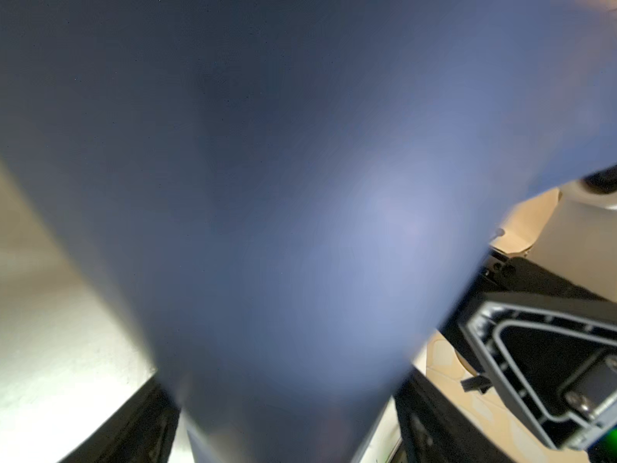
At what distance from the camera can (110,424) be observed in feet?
0.202

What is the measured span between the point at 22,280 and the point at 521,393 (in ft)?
0.710

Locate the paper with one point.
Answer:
(282,201)

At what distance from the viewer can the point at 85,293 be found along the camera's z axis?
0.112m

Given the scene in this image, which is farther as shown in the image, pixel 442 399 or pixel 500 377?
pixel 500 377

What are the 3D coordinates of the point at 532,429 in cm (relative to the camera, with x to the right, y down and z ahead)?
(10.1, 8.4, 12.5)

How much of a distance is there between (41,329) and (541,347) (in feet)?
0.742

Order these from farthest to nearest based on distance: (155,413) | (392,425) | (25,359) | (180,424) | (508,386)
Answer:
1. (392,425)
2. (180,424)
3. (508,386)
4. (25,359)
5. (155,413)

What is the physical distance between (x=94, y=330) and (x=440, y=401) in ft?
0.474

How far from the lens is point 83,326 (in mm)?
112

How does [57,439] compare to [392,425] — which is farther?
[392,425]

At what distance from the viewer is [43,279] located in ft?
0.331

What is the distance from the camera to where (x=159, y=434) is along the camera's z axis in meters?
0.078

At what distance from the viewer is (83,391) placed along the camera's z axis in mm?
113

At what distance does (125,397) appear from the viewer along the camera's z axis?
12.7cm

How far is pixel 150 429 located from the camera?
0.232ft

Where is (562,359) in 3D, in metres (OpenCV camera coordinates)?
(0.116, 0.055, 0.127)

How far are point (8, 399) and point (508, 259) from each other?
10.62 inches
